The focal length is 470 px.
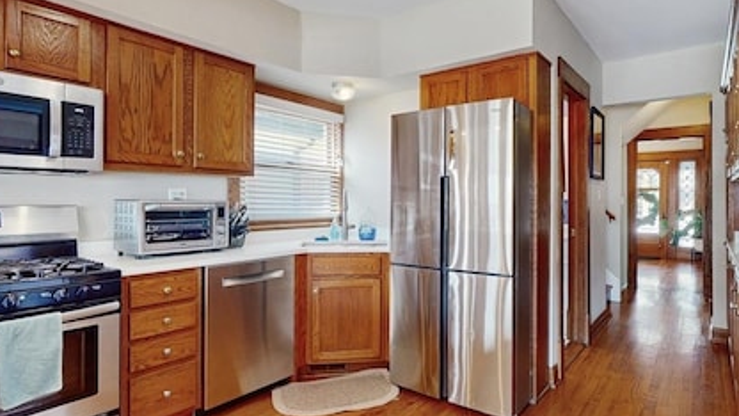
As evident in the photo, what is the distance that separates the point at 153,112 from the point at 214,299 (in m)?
1.10

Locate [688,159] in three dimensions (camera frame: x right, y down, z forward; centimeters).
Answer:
(629, -96, 881)

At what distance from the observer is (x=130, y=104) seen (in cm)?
265

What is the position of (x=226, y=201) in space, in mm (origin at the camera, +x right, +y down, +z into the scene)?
(-928, -43, 3182)

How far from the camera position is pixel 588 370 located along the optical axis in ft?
11.1

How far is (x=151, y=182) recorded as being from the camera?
3.04 metres

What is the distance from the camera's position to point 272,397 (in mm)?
2971

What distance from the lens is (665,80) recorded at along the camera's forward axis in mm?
4103

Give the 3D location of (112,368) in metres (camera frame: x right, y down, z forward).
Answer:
(-1.17, 0.74, 2.27)

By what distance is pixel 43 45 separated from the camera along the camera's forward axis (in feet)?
7.64

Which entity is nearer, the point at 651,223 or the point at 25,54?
the point at 25,54

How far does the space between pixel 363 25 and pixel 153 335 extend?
8.10 feet

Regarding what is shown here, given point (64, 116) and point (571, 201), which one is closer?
point (64, 116)

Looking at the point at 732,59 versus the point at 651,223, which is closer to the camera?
the point at 732,59

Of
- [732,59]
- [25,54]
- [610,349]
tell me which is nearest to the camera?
[25,54]

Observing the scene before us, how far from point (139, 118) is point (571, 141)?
329 centimetres

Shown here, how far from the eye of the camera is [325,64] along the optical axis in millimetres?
3411

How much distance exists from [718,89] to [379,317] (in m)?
3.45

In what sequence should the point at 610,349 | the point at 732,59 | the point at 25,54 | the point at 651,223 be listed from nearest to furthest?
the point at 25,54 < the point at 732,59 < the point at 610,349 < the point at 651,223

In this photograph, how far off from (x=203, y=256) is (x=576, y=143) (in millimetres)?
3100

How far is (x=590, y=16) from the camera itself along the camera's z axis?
3.33 m

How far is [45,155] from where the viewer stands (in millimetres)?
2331

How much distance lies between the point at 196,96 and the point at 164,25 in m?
0.43
